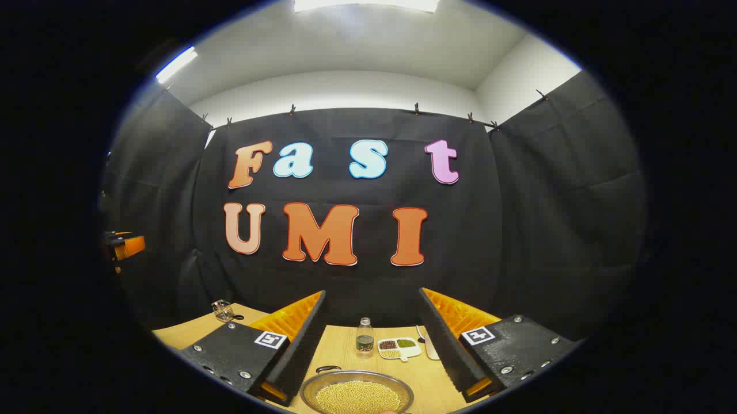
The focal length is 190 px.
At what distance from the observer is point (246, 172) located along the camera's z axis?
79.1 centimetres

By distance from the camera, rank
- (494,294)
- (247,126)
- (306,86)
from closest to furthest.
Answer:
1. (494,294)
2. (247,126)
3. (306,86)

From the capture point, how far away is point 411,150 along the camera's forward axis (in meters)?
0.867

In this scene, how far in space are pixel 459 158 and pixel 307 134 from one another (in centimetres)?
82.1

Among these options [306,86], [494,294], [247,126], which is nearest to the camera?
[494,294]

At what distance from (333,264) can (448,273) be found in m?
0.536

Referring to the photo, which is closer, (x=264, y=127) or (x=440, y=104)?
(x=264, y=127)

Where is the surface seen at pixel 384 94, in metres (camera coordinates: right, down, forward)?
(0.151, -1.298, 1.451)

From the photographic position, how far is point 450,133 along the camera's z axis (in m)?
0.899

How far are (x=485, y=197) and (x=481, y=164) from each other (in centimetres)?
22.0

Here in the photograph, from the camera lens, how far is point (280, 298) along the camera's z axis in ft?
2.362

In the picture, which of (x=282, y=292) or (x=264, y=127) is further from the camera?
(x=264, y=127)

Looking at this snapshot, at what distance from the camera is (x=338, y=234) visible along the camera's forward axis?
31.07 inches

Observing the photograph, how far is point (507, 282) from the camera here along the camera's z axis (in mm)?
670

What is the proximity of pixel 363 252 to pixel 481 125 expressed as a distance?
115.3 cm

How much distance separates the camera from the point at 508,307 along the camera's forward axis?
1.956ft

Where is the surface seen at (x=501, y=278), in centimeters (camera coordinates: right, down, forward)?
(68.6, 39.1, 71.1)

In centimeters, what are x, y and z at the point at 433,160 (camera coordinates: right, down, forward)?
(32.1, -29.4, 85.4)

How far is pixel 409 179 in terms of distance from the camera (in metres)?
0.835

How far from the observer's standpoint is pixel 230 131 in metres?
0.827

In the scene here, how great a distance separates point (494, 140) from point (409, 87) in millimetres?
1201

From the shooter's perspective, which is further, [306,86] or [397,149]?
[306,86]

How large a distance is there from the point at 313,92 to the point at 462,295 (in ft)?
7.225
